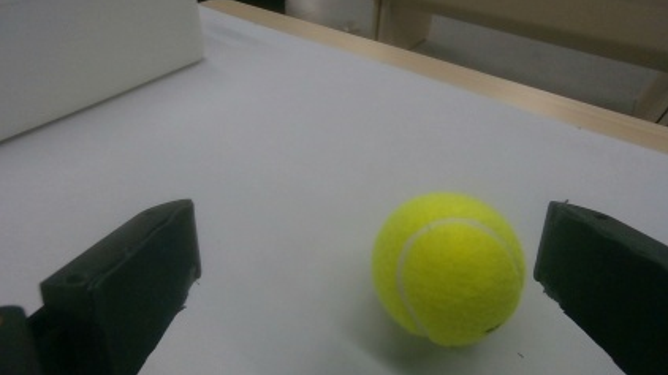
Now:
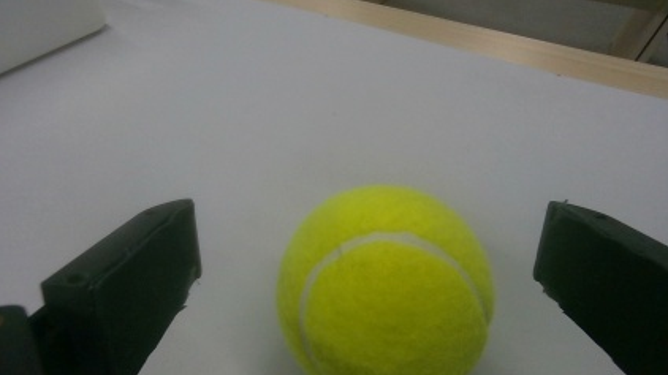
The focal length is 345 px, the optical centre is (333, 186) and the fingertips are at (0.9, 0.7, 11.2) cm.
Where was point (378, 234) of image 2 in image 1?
[453, 218]
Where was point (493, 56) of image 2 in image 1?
[523, 107]
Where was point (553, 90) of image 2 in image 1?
[573, 139]
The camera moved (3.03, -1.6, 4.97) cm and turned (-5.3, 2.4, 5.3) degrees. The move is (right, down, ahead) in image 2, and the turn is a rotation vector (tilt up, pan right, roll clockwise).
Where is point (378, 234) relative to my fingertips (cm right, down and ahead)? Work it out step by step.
Match in image 1: (453, 218)
Lens distortion: small
With the camera's turn undone = (453, 218) rotated by (5.3, -2.4, -5.3) degrees = (438, 175)
Disparity in x = 438 − 378 = 60 px
Pixels from centre = 438 − 333 = 105 px
Depth = (focal length × move right − pixels from centre × move ahead) / disparity = (345 × 3.03 − 105 × 4.97) / 60 = (1045.35 − 521.85) / 60 = 523.5 / 60 = 8.7 cm
Right of the camera = (x − centre x) × depth / focal length = (378 − 333) × 8.7 / 345 = 1.1 cm
Down from the camera = (y − centre y) × depth / focal length = (234 − 186) × 8.7 / 345 = 1.2 cm
From the fingertips = (right, down, depth) − fingertips = (1.1, 1.2, 8.7) − (0.9, 0.7, 11.2) = (0.2, 0.5, -2.5) cm
Between the fingers? yes
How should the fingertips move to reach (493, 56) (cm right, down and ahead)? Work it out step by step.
Match in image 1: (523, 107)
Lens distortion: small
With the camera's turn undone = (523, 107) rotated by (5.3, -2.4, -5.3) degrees = (500, 58)
Disparity in x = 500 − 493 = 7 px, too small to triangulate
Estimated depth ≈ 29.9 cm
Right of the camera = (x − centre x) × depth / focal length = (493 − 333) × 29.9 / 345 = 13.9 cm
Down from the camera = (y − centre y) × depth / focal length = (56 − 186) × 29.9 / 345 = -11.3 cm
From the fingertips = (right, down, depth) − fingertips = (13.9, -11.3, 29.9) − (0.9, 0.7, 11.2) = (13.0, -12.0, 18.7) cm
Between the fingers? no
